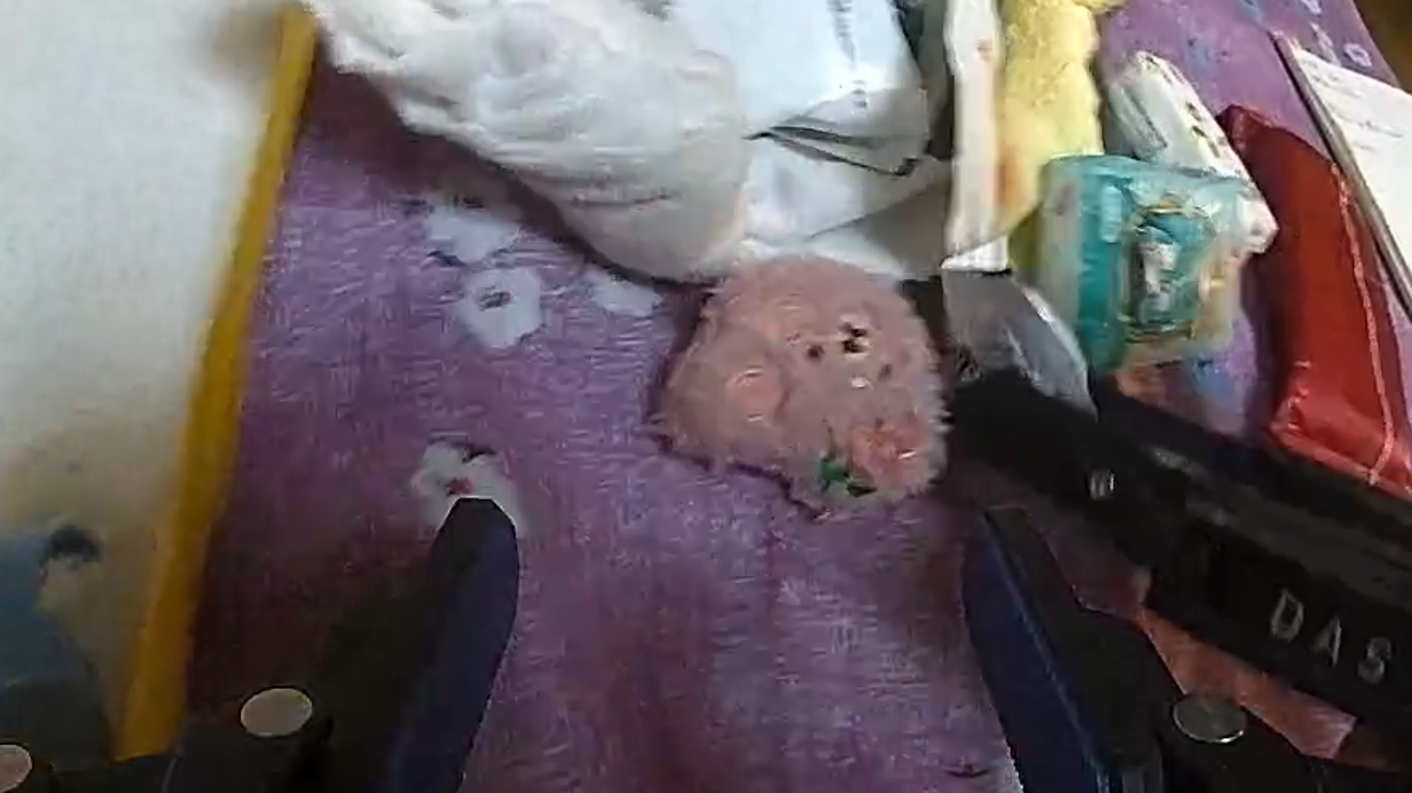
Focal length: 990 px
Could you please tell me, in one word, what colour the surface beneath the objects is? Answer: Purple
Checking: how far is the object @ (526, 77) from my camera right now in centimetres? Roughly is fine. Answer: It's roughly 16 centimeters from the lens.
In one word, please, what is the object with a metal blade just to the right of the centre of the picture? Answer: Knife
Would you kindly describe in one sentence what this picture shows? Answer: A gripper's two dark jaws reach toward a fuzzy pink item on a purple flowered cloth, with a knife, a crumpled white item, a red packet and other clutter around it.
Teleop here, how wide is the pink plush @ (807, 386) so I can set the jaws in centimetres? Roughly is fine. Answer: Around 5 centimeters across.
